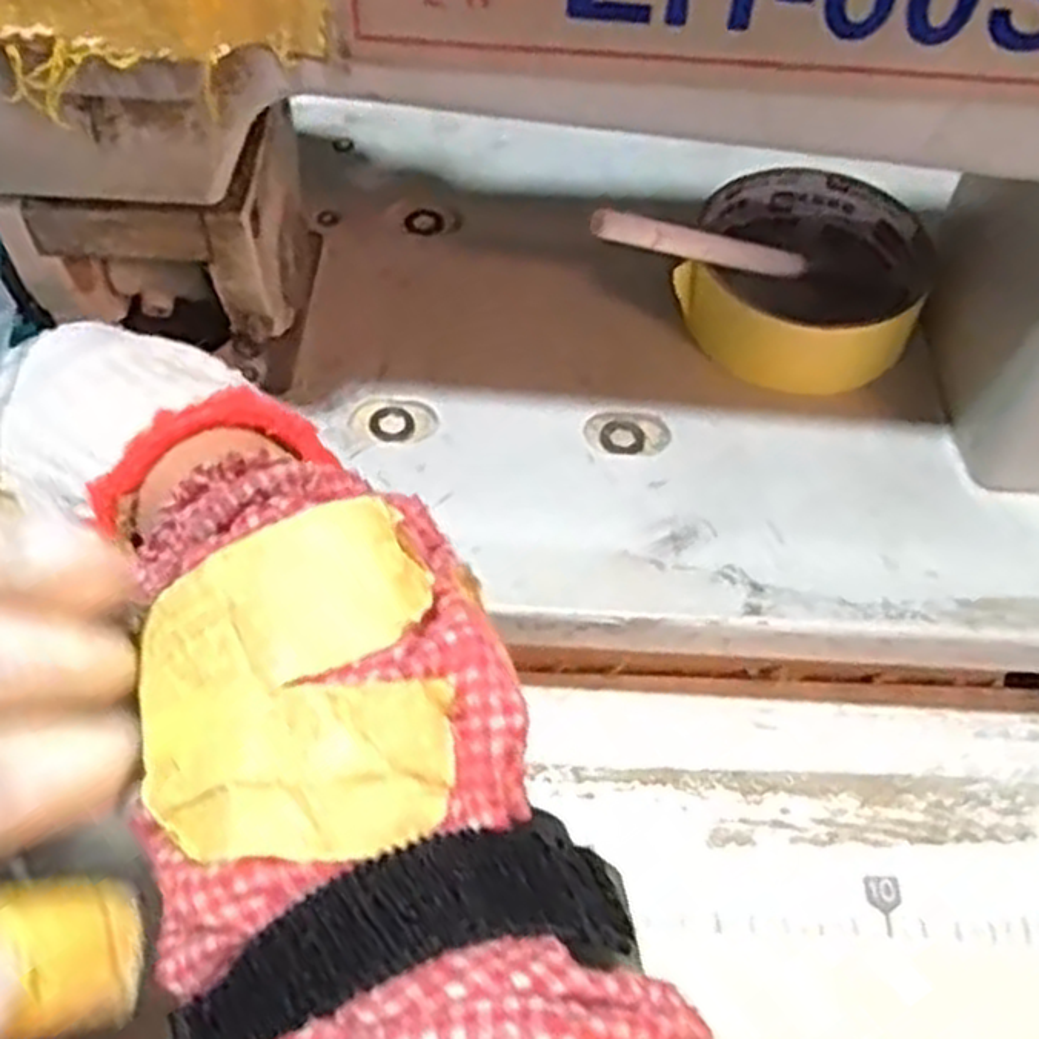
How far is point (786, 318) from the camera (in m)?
0.367
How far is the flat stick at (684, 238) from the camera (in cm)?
36.0
